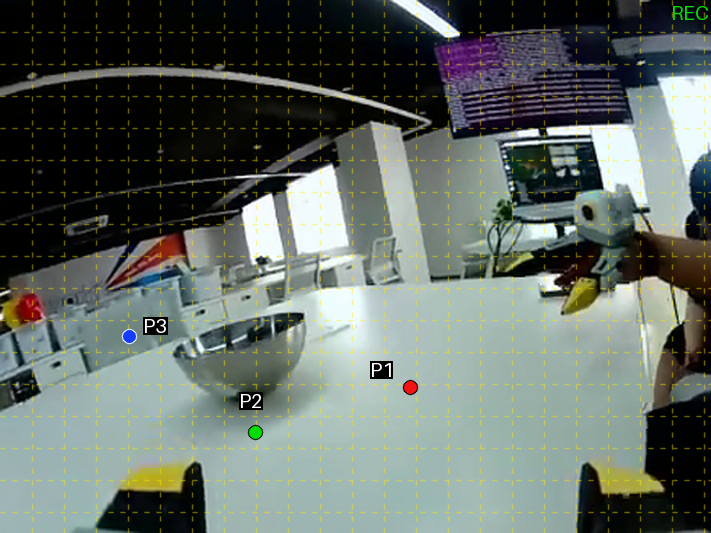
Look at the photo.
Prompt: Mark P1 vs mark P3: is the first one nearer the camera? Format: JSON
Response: {"value": true}

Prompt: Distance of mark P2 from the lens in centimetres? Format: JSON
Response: {"value_cm": 34}

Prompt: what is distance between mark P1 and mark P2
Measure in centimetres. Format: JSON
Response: {"value_cm": 19}

